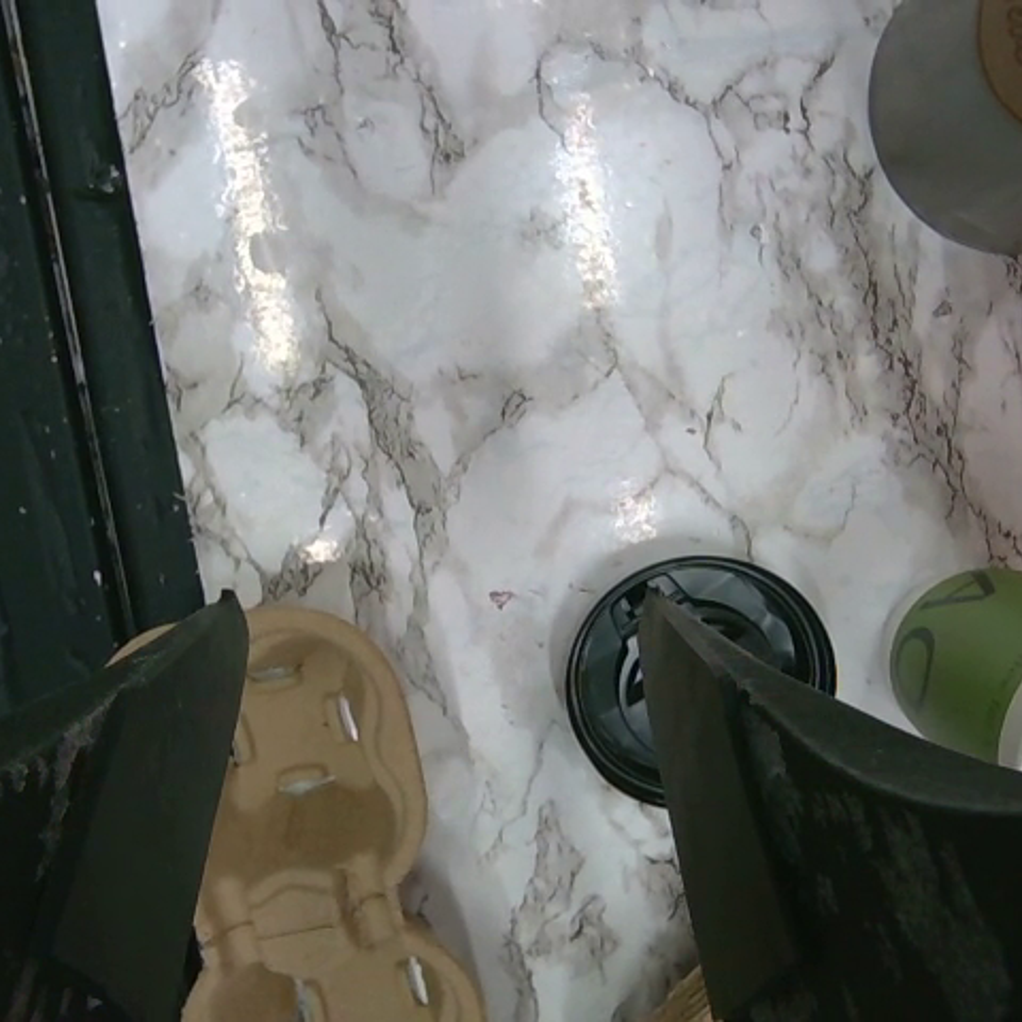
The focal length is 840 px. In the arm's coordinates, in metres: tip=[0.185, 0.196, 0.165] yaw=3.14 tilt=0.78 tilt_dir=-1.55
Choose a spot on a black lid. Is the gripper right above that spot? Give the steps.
Black lid: pixel (750, 605)
Spot straight below the gripper: (467, 532)
Gap right in the picture ≈ 0.100 m
Gap up in the picture ≈ -0.027 m
Picture right, in the arm's axes = (cos(yaw), sin(yaw)) = (cos(3.14), sin(3.14)) = (-1.000, 0.002)
Picture up, in the arm's axes = (-sin(yaw), cos(yaw)) = (-0.002, -1.000)
Move = gap right × picture right + gap up × picture up = 0.100 × (-1.000, 0.002) + (-0.027) × (-0.002, -1.000) = (-0.100, 0.027) m
Target = tip + move = (0.185, 0.196) + (-0.100, 0.027) = (0.085, 0.223) m
Length of the move = √((-0.100)² + 0.027²) = 0.104 m
Lined up (within 0.02 m)? 0.104 ≥ 0.02, so no
